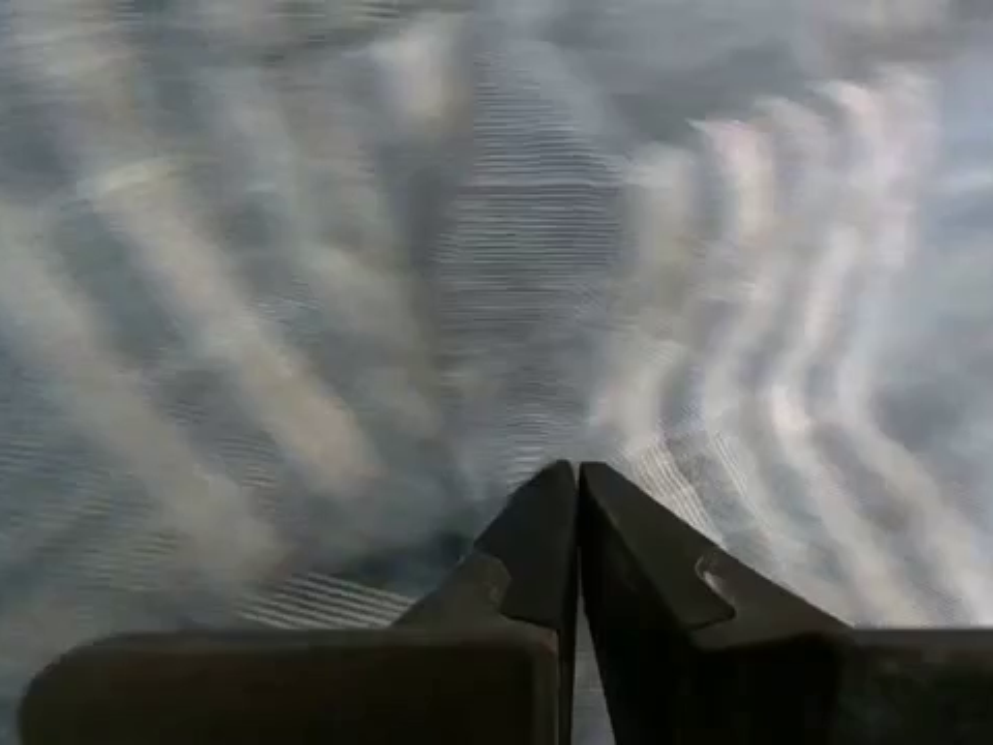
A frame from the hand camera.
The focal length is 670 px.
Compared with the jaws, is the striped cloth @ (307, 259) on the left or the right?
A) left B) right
A
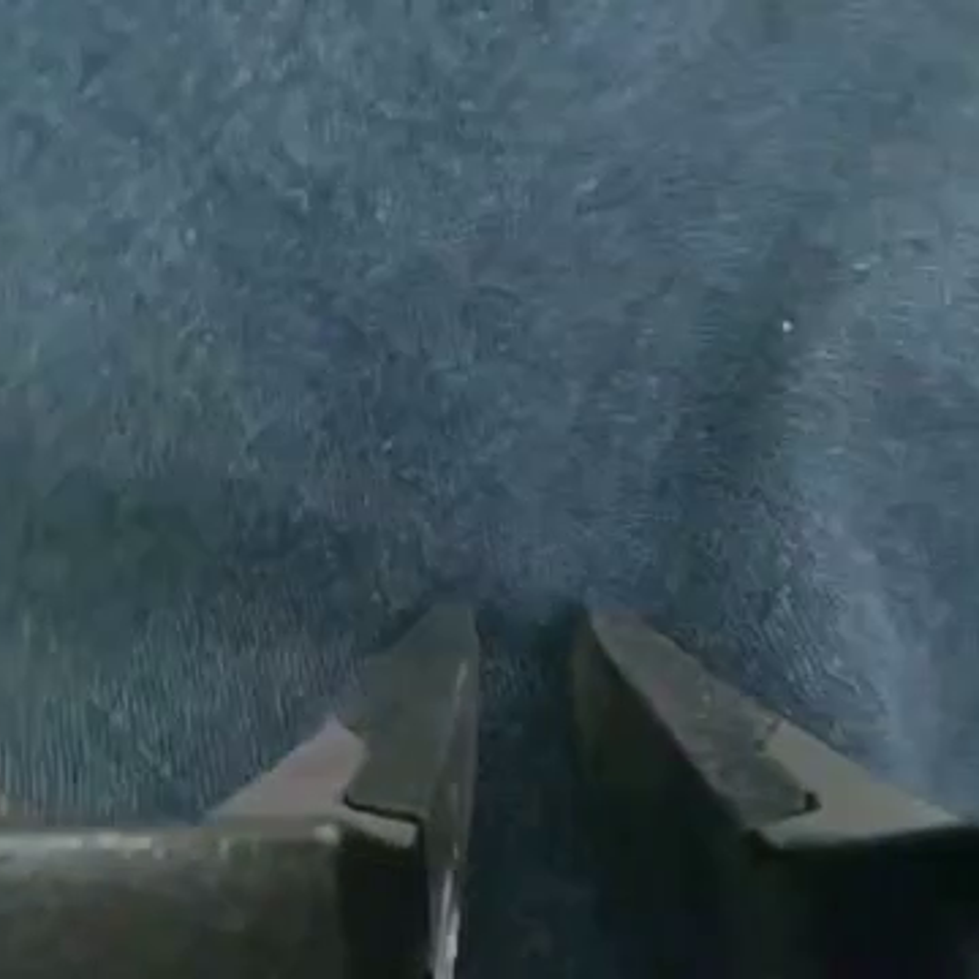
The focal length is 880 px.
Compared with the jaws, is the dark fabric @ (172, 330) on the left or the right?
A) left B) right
A
